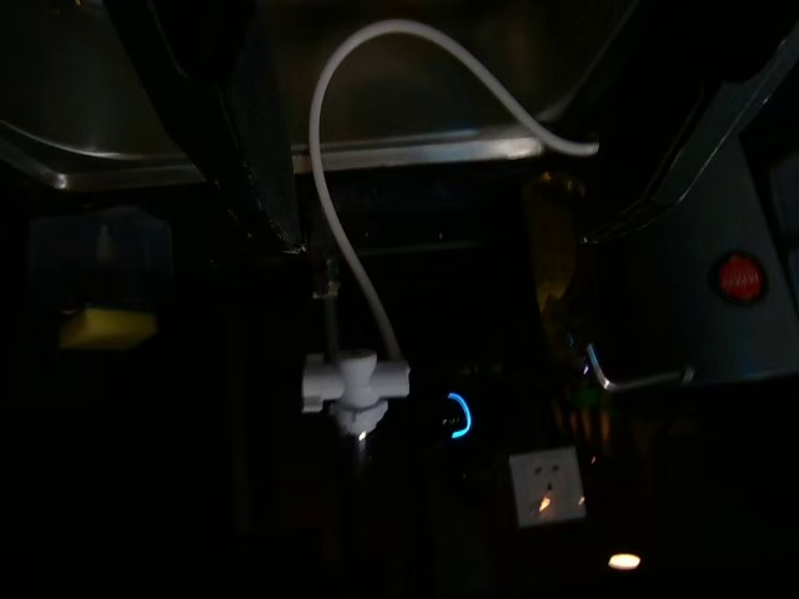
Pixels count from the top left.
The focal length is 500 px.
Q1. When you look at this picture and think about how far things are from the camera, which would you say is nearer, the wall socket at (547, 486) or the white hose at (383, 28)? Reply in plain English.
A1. Of the wall socket at (547, 486) and the white hose at (383, 28), the shallower in depth is the white hose.

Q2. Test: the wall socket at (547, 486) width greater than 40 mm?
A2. Yes

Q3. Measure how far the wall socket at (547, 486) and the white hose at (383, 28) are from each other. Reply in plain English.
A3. A string stretched from the wall socket at (547, 486) to the white hose at (383, 28) would measure 21.1 in.

